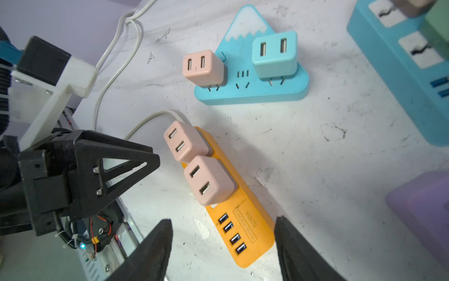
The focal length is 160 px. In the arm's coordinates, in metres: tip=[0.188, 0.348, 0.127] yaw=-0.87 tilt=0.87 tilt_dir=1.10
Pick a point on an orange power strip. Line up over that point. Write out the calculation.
Orange power strip: pixel (245, 194)
Going straight down, the gripper lands at: (253, 211)
Offset right in the image ≈ -0.008 m
Offset up in the image ≈ 0.016 m
Image right, in the arm's axes = (cos(yaw), sin(yaw)) = (cos(-0.87), sin(-0.87)) = (0.645, -0.764)
Image up, in the arm's axes = (-sin(yaw), cos(yaw)) = (0.764, 0.645)
Move = offset right × image right + offset up × image up = -0.008 × (0.645, -0.764) + 0.016 × (0.764, 0.645) = (0.007, 0.016) m
Target = tip + move = (0.188, 0.348) + (0.007, 0.016) = (0.195, 0.364) m
Distance to move = √(0.007² + 0.016²) = 0.017 m
Lined up before the move (within 0.02 m)? 0.017 < 0.02, so yes
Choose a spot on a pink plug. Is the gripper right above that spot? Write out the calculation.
Pink plug: pixel (208, 179)
Going straight down, the gripper lands at: (253, 211)
Offset right in the image ≈ -0.027 m
Offset up in the image ≈ 0.028 m
Image right, in the arm's axes = (cos(yaw), sin(yaw)) = (cos(-0.87), sin(-0.87)) = (0.645, -0.764)
Image up, in the arm's axes = (-sin(yaw), cos(yaw)) = (0.764, 0.645)
Move = offset right × image right + offset up × image up = -0.027 × (0.645, -0.764) + 0.028 × (0.764, 0.645) = (0.004, 0.039) m
Target = tip + move = (0.188, 0.348) + (0.004, 0.039) = (0.192, 0.387) m
Distance to move = √(0.004² + 0.039²) = 0.039 m
Lined up (within 0.02 m)? 0.039 ≥ 0.02, so no
